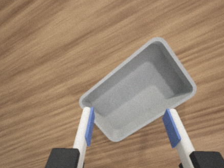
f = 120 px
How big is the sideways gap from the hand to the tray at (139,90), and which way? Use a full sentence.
Relative to the jaws, the side-to-side position of the tray at (139,90) is 0.8 in right.
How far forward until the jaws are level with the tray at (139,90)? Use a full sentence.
For the fingertips to be even with the tray at (139,90), the arm must advance 2.3 in.
